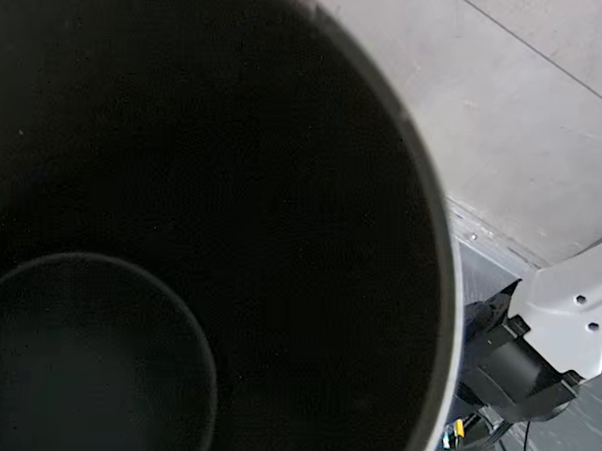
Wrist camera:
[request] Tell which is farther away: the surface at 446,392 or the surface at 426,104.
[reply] The surface at 426,104 is the farther one.
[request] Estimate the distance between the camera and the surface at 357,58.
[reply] Roughly 8.5 cm from the viewpoint.
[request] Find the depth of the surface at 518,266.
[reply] I'd estimate 83.1 cm.
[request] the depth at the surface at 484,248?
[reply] Approximately 81.3 cm.
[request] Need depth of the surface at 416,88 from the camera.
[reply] Roughly 74.5 cm.
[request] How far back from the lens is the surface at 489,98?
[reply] About 74.6 cm.
